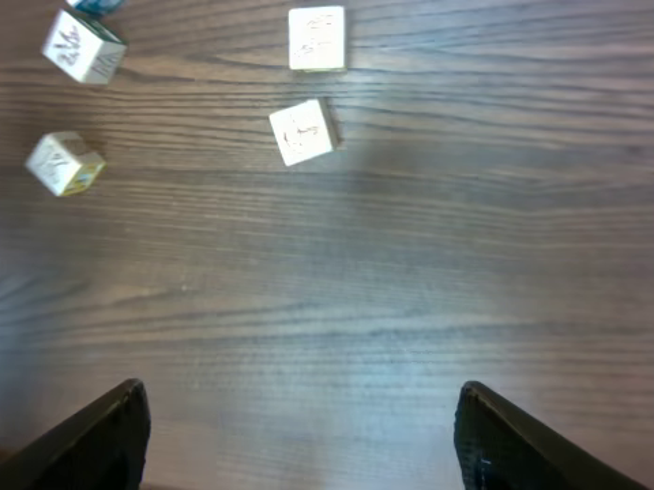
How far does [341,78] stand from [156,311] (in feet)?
0.716

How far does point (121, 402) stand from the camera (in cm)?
7.9

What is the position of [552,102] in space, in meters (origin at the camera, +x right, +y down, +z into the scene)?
(0.126, -0.080, 0.253)

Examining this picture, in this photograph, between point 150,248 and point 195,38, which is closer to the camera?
point 195,38

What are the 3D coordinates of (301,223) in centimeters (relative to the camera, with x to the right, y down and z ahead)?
(-1.7, -1.4, 29.6)

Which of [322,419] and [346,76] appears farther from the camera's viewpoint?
[322,419]

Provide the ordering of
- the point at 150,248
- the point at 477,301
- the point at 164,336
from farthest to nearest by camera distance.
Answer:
the point at 164,336 → the point at 150,248 → the point at 477,301

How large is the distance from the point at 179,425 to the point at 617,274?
0.340 m

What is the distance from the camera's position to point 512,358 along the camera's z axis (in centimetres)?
30.0

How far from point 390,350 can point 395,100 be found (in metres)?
0.167

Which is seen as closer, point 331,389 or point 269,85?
point 269,85

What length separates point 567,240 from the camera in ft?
0.896

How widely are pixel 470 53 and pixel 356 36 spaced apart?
0.215 ft

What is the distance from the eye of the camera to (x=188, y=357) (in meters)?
0.343

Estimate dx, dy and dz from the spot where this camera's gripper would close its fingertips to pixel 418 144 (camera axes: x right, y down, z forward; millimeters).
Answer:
(61, -95, 175)

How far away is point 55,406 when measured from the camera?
1.255ft

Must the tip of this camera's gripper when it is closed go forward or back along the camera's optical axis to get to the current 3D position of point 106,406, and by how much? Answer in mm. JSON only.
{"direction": "back", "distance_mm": 19}

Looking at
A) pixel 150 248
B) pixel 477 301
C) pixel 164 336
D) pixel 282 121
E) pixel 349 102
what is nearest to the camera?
pixel 282 121

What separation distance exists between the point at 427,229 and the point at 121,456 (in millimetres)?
234

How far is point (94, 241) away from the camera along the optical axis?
1.067 ft

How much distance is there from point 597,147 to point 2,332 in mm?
469

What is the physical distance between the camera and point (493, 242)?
0.280m

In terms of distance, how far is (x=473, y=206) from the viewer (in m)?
0.276

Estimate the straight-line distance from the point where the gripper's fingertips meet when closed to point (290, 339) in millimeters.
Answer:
232

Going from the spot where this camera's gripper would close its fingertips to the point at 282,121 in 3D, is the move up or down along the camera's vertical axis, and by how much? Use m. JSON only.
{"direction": "up", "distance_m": 0.104}

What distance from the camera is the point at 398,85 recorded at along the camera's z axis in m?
0.262

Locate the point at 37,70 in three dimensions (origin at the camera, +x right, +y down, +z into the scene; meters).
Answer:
(-0.202, -0.122, 0.293)
